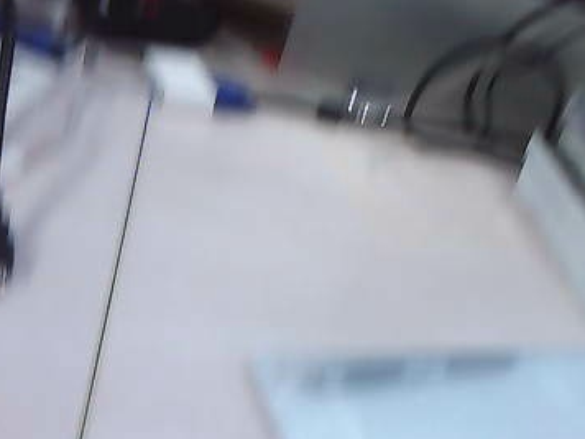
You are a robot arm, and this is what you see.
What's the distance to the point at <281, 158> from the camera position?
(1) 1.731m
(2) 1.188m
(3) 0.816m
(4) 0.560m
4
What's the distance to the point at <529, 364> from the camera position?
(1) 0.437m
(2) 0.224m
1
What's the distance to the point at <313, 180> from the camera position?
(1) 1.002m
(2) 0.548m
2
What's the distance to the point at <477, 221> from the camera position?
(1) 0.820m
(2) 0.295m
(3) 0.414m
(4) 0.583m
4
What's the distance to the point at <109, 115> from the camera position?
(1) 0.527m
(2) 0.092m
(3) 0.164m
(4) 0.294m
1
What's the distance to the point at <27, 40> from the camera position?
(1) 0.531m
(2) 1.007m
1
